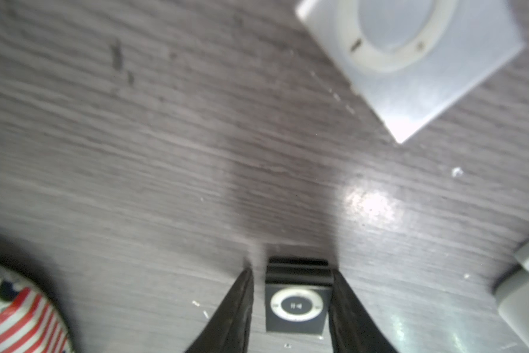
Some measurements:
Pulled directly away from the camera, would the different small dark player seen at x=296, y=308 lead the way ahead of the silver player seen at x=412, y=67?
yes
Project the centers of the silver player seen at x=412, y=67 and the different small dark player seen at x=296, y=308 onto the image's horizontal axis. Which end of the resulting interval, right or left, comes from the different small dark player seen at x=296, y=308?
left
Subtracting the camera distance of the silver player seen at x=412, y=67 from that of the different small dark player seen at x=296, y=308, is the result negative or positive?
positive
